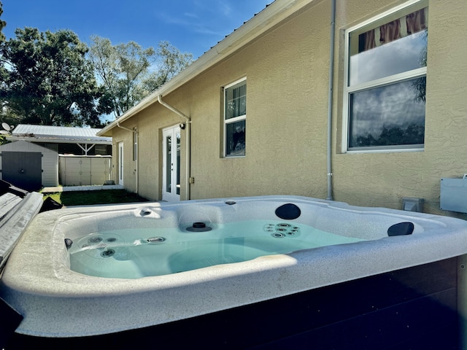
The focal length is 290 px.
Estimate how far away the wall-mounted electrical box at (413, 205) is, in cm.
241.0
